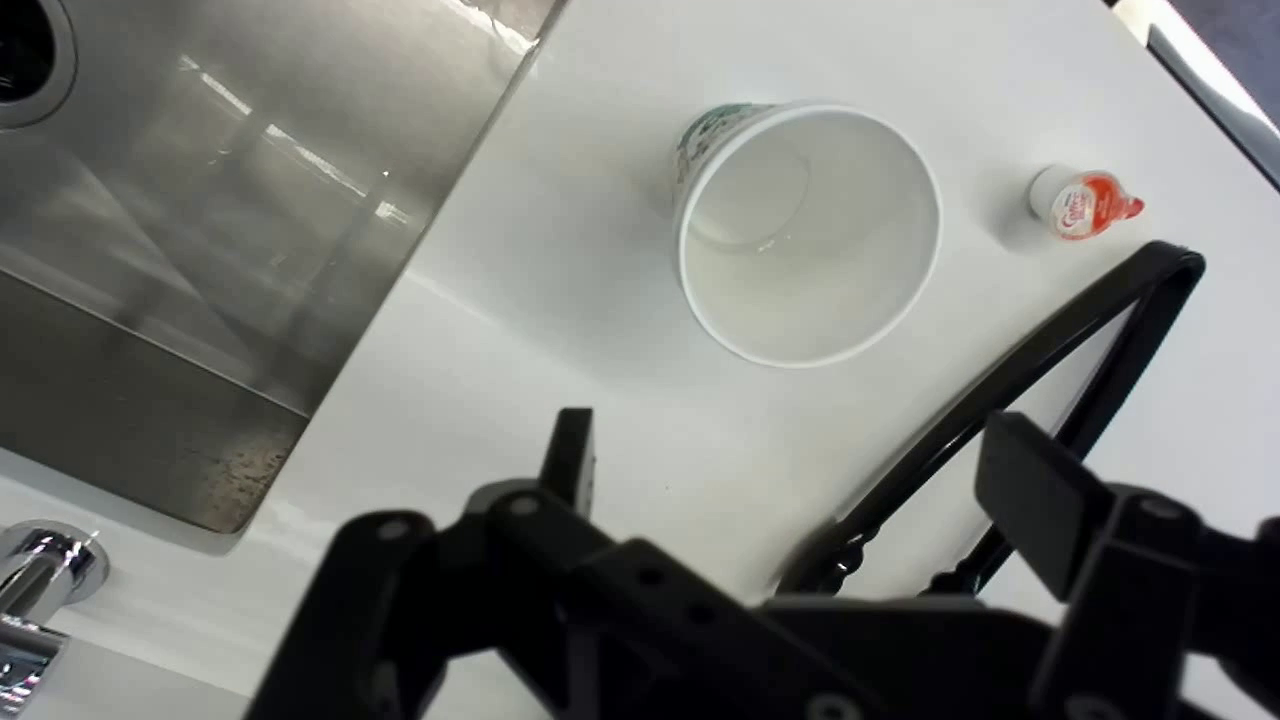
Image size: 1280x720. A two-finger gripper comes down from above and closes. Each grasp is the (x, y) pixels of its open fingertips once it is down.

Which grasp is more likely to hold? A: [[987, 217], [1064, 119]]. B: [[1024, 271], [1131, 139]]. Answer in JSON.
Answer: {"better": "B", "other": "slips"}

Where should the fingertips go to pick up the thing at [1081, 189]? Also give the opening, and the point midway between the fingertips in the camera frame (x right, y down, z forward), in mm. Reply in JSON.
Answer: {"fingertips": [[1038, 250], [1099, 145]], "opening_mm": 55, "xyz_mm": [211, -82, 366]}

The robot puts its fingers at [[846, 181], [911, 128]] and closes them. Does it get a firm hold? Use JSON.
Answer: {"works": true}

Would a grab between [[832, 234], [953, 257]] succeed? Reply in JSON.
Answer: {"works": true}

